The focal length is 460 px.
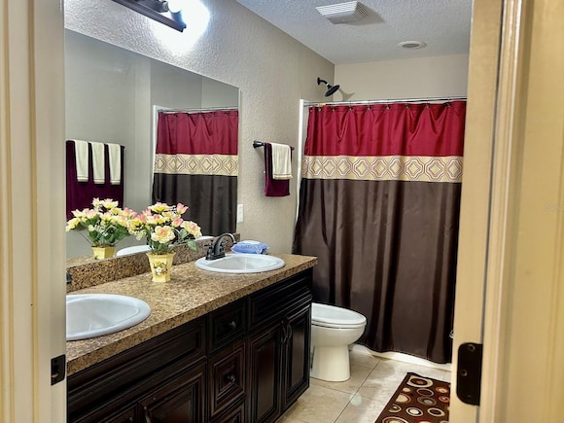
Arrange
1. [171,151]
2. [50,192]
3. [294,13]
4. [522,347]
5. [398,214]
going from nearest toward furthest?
[522,347] → [50,192] → [171,151] → [294,13] → [398,214]

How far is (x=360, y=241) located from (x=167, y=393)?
223cm

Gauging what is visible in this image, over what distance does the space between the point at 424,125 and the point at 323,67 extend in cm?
110

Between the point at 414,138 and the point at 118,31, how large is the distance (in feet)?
7.10

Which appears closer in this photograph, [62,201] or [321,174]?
[62,201]

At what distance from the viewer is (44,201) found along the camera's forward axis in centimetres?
89

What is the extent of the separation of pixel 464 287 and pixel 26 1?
0.91 meters

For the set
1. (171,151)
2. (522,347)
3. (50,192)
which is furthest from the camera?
(171,151)

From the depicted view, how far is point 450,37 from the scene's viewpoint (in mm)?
3277

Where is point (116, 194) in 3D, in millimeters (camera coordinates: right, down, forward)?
(-745, -74, 2049)

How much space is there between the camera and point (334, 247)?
362 centimetres

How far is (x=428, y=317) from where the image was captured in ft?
11.1

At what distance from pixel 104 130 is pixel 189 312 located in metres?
0.90

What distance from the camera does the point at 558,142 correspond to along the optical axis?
641mm

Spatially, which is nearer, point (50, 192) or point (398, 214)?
point (50, 192)

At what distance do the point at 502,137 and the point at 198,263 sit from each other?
1884 millimetres

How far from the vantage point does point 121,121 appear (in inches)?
80.6

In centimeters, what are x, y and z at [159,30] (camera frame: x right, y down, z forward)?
(-59, -88, 221)

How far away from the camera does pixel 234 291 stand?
1909 mm

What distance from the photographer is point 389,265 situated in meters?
3.44

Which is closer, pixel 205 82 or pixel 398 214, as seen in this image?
pixel 205 82

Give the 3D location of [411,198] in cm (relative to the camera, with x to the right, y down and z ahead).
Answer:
(94, -9, 336)

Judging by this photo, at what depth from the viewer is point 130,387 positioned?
141 cm
